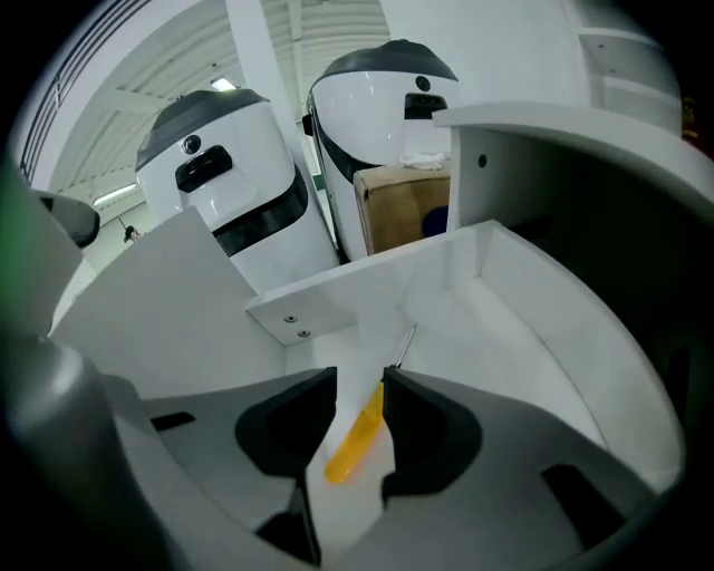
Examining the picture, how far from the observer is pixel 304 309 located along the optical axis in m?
0.177

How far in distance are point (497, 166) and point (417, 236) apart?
190mm

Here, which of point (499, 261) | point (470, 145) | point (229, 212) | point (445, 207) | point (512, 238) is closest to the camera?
point (470, 145)

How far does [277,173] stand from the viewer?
440 mm

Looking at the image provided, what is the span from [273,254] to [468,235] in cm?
56.5

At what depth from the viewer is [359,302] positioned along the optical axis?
0.616 feet

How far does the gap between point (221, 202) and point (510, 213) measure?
26.55 inches

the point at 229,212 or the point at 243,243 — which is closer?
the point at 229,212

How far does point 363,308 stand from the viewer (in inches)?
7.65

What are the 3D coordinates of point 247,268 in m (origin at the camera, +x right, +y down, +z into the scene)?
(-0.387, -0.053, 0.516)

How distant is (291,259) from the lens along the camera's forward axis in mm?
589

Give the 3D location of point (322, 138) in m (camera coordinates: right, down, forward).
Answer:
(-0.144, -0.566, 0.532)

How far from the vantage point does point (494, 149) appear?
4.98 inches

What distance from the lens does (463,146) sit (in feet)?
0.407

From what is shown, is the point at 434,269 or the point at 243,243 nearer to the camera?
the point at 434,269

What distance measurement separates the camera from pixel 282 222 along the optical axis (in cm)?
51.2

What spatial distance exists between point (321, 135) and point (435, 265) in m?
0.701
